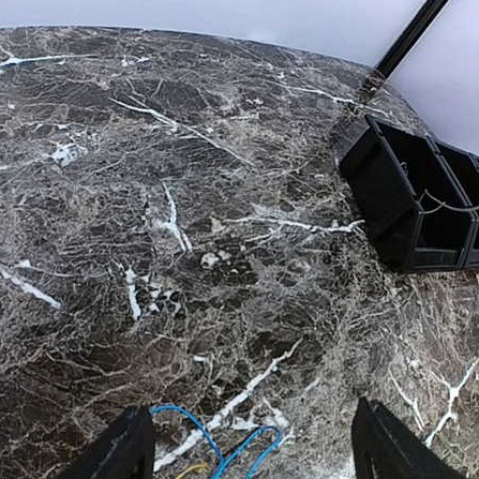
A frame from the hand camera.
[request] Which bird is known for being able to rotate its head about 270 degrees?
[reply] The owl can turn its head about 270 degrees.
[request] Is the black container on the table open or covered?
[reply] Open
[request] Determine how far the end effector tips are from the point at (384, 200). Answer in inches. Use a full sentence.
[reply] The separation between the fingertips and the point at (384, 200) measures 13.1 in.
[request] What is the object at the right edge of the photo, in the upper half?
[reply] It is a black bin with open compartments.
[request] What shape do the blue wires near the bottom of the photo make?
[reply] They make curved, arching lines.
